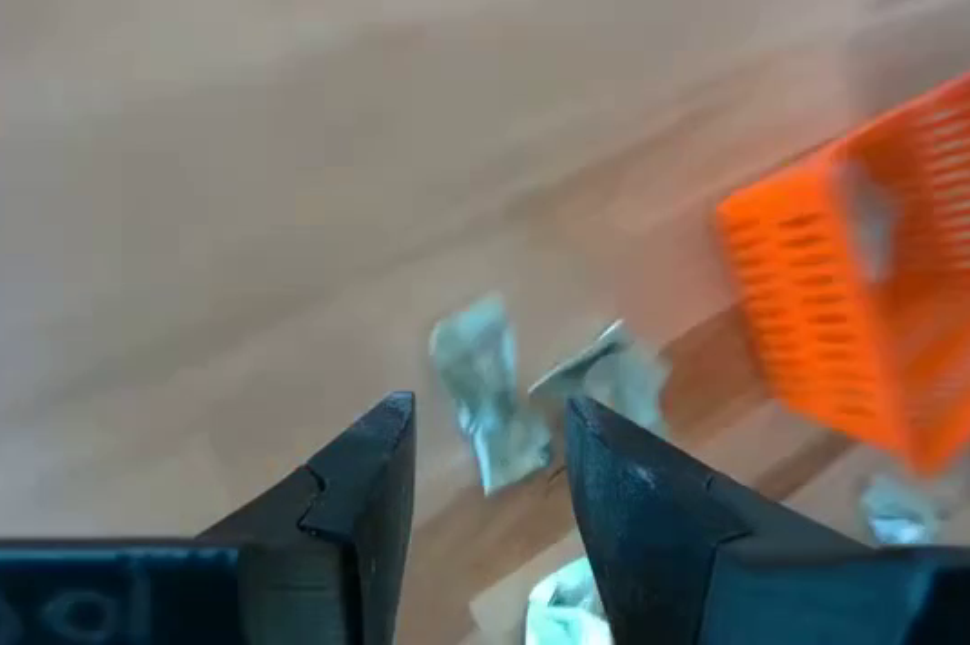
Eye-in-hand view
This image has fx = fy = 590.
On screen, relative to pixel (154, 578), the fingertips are higher.
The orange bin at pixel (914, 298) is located 26.4 centimetres from the end effector's fingertips.
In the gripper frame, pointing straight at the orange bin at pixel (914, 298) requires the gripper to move down.
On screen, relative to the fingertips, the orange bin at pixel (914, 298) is higher.
